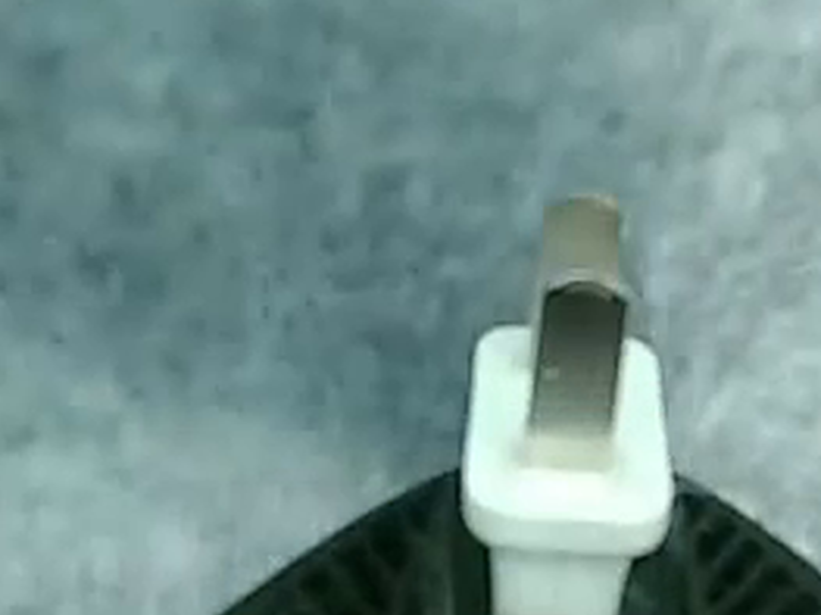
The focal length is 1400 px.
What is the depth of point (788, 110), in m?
0.114
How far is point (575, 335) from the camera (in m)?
0.093
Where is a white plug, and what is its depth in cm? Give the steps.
Position in the image: (563, 435)
Edges: (463, 505), (672, 505)
Span in the image = 672 - 463 = 209 px
Real span ≈ 1.5 cm
Depth = focal length × real span / span in the image = 1400 × 1.5 / 209 = 10.0 cm
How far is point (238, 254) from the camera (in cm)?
12.0
